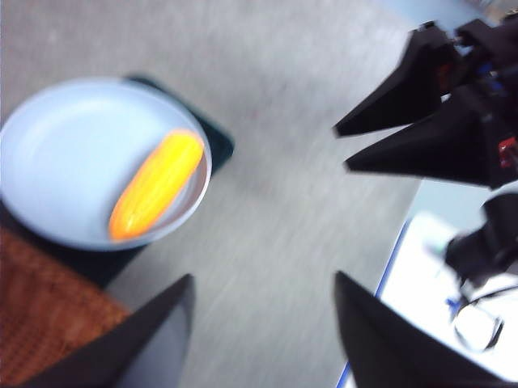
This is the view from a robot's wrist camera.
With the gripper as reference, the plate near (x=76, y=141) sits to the left.
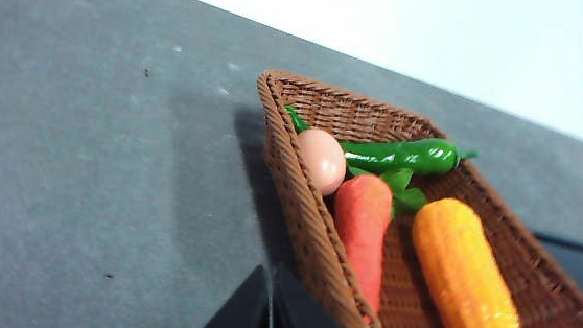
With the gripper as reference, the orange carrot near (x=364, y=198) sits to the right.
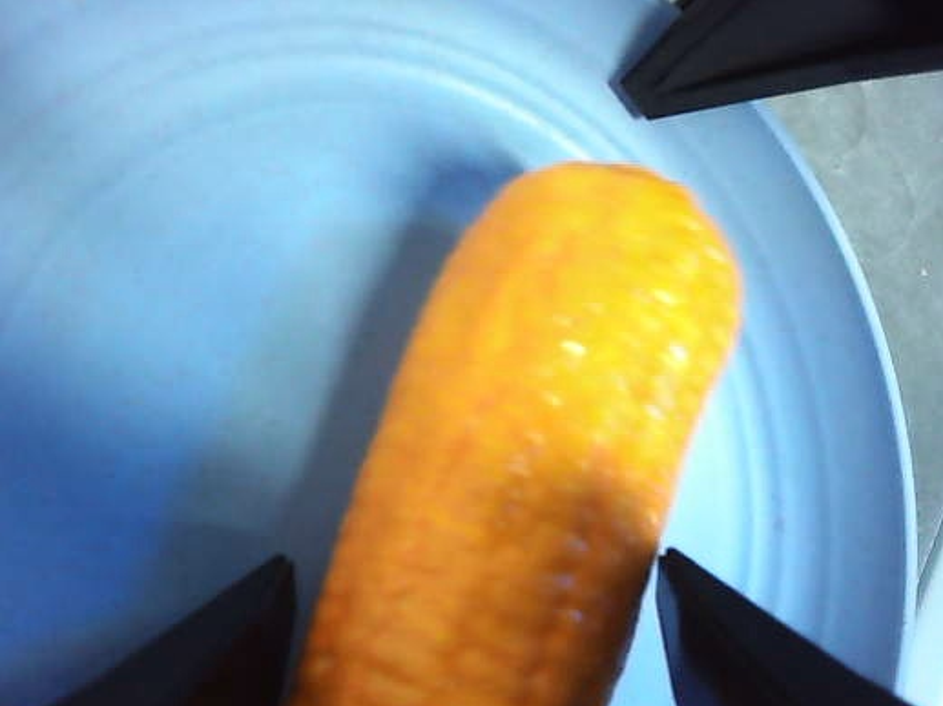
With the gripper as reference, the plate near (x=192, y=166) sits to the left.
